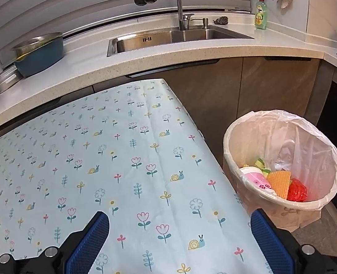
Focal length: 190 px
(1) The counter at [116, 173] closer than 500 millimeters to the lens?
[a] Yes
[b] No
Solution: [a]
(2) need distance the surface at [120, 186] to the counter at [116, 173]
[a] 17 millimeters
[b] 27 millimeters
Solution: [b]
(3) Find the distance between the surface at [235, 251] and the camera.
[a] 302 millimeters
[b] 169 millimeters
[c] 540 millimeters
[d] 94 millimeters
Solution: [b]
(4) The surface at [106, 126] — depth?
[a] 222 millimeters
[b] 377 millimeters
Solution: [b]
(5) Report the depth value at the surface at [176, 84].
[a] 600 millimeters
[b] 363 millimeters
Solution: [a]
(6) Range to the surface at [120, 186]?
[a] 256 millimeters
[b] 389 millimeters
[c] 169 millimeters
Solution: [a]
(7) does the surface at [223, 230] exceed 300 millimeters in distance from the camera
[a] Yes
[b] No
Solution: [b]
